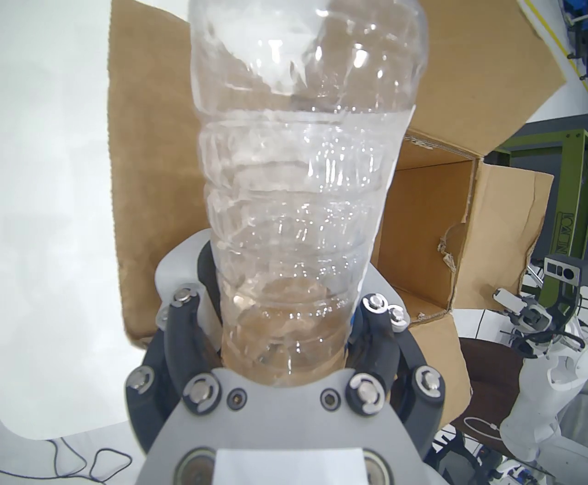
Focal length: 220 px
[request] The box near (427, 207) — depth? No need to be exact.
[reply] Approximately 36 centimeters
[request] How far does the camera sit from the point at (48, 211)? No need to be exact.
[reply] Approximately 23 centimeters
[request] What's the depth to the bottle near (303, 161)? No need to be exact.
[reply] Approximately 7 centimeters
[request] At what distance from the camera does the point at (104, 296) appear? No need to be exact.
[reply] Approximately 27 centimeters
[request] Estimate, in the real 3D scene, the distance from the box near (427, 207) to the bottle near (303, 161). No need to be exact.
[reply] Approximately 38 centimeters
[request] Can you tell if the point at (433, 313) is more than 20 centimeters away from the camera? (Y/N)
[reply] Y
